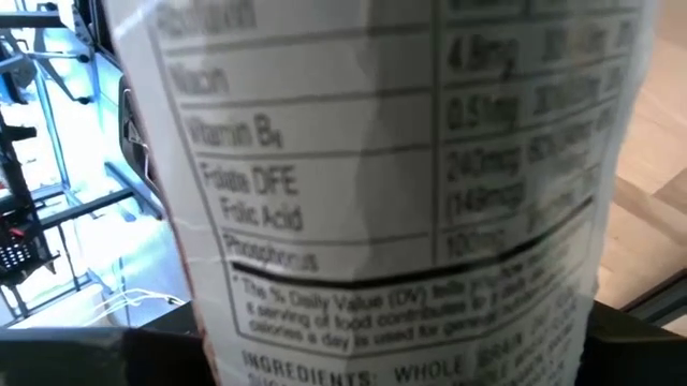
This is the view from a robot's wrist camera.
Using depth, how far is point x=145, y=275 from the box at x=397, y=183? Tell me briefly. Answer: approx 4127 millimetres
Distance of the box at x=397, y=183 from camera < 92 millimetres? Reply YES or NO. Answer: YES
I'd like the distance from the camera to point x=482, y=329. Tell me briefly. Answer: 53 millimetres.
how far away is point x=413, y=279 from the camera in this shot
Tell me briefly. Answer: About 51 millimetres from the camera.
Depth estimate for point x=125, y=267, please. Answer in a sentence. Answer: It's about 3764 millimetres away.
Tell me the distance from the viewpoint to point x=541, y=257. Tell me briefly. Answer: Around 55 millimetres.
